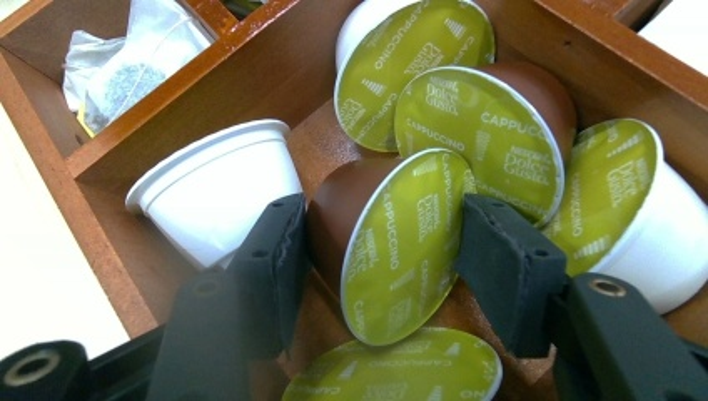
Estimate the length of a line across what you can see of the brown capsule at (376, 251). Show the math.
True span ≈ 3.6 cm
Opposite edges: (314, 261), (459, 238)
Span in pixels = √((459 − 314)² + (261 − 238)²) = 147 px
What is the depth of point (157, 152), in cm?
10.5
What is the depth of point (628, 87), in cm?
8.6
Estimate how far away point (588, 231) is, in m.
0.080
